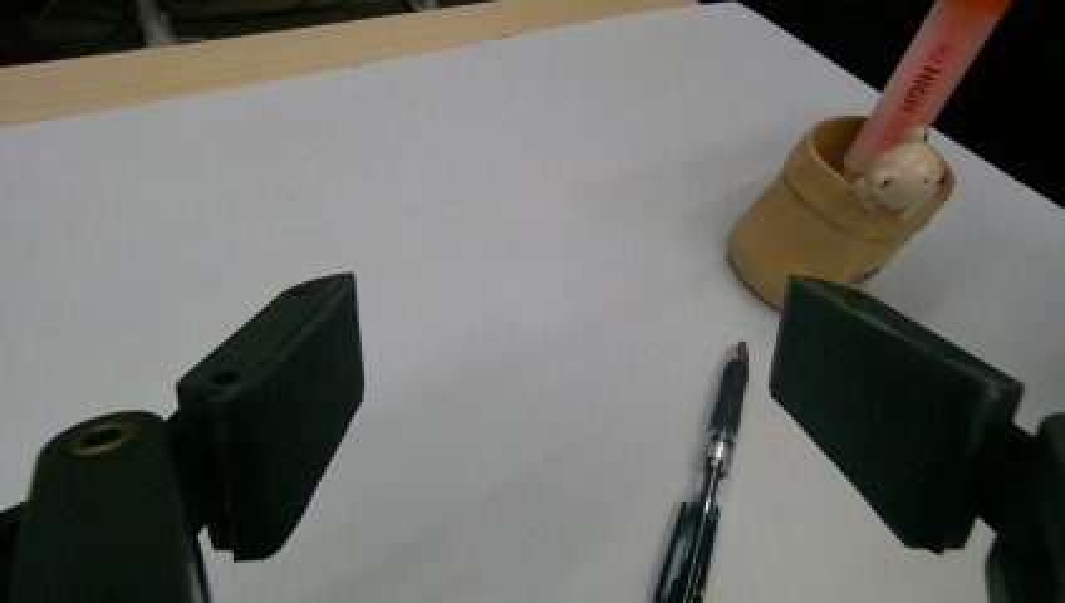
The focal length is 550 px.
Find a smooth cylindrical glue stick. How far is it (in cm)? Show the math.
Pixel: (960, 28)
Endpoints: (897, 69), (946, 101)
Span in pixels = √((946 - 897)² + (101 - 69)²) = 59 px
Real span ≈ 2.5 cm
Depth = focal length × real span / span in pixels = 550 × 2.5 / 59 = 23.3 cm
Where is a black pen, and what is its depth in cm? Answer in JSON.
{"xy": [686, 569], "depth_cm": 19.6}
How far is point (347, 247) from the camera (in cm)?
26.9
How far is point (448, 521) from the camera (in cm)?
20.0
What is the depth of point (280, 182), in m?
0.288
